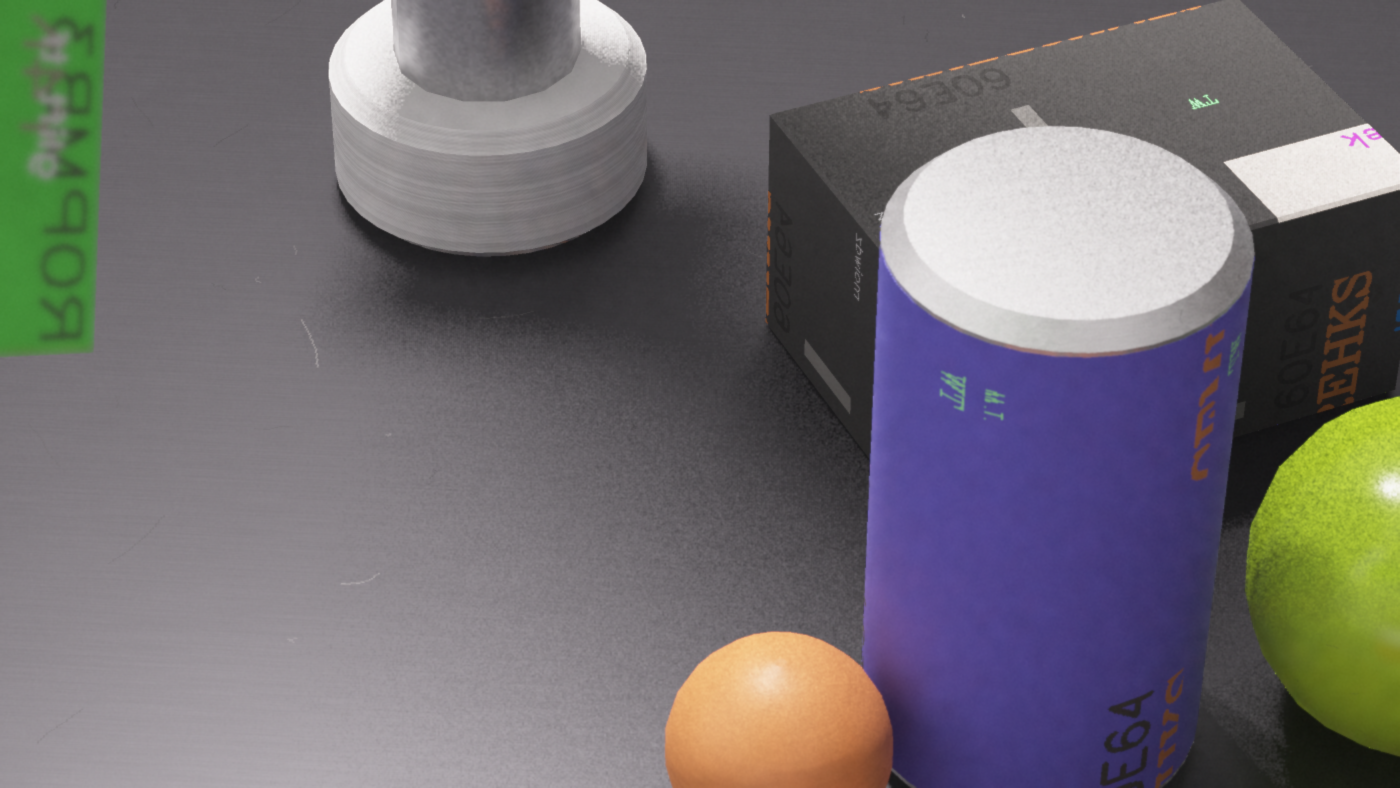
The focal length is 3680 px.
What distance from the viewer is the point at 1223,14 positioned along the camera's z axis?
820mm

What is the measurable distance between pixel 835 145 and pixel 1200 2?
185mm

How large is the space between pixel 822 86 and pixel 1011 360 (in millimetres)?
280

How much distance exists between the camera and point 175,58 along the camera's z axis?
908mm

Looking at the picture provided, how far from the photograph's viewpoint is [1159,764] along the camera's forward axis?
2.297 feet

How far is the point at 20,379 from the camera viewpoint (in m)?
0.81

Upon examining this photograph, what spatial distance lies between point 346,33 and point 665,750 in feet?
0.79

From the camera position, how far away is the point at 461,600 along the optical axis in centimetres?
75.3

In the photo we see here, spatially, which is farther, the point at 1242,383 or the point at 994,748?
the point at 1242,383

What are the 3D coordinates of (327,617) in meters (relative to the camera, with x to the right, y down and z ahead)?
(-0.076, 0.045, 0.749)

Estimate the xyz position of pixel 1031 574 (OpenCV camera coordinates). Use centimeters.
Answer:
(5.9, 3.2, 65.8)

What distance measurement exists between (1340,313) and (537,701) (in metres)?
0.19

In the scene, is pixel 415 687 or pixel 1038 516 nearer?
pixel 1038 516

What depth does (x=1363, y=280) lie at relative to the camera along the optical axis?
78.2cm

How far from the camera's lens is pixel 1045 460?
641mm

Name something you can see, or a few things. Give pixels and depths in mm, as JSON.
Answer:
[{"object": "can", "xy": [1050, 458], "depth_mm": 641}]

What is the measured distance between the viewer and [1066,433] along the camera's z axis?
63.7 cm

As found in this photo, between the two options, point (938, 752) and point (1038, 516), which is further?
point (938, 752)
